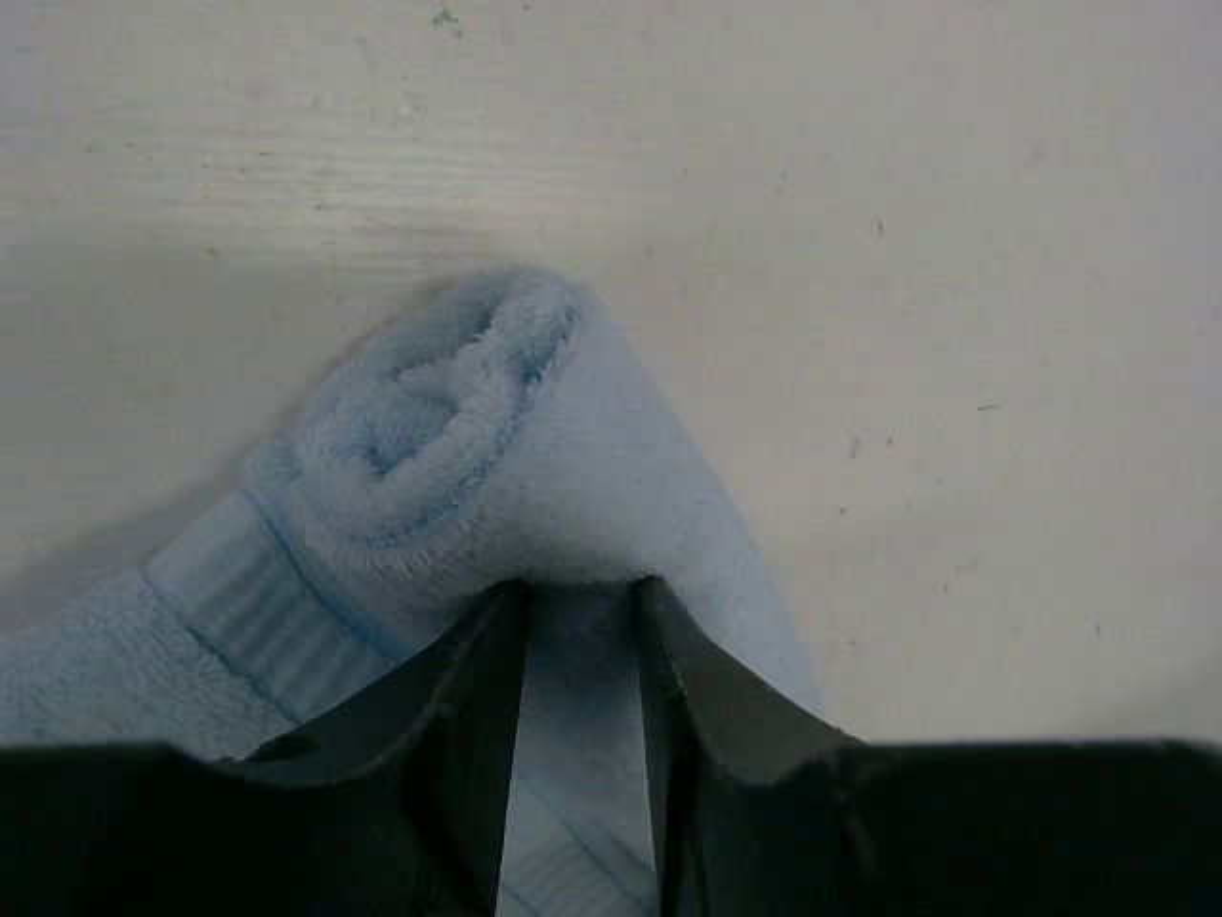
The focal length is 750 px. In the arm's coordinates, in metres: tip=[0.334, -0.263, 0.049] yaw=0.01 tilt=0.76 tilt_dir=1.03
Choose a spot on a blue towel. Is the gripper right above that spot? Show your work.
Blue towel: pixel (493, 444)
Spot straight below the gripper: (582, 587)
Gap right in the image ≈ -0.018 m
Gap up in the image ≈ 0.031 m
Image right, in the arm's axes = (cos(yaw), sin(yaw)) = (cos(0.01), sin(0.01)) = (1.000, 0.010)
Image up, in the arm's axes = (-sin(yaw), cos(yaw)) = (-0.010, 1.000)
Move = gap right * image right + gap up * image up = -0.018 * (1.000, 0.010) + 0.031 * (-0.010, 1.000) = (-0.018, 0.031) m
Goal = tip + move = (0.334, -0.263) + (-0.018, 0.031) = (0.316, -0.232) m
Distance to move = sqrt((-0.018)^2 + 0.031^2) = 0.036 m
Lined up (within 0.02 m)? 0.036 >= 0.02, so no
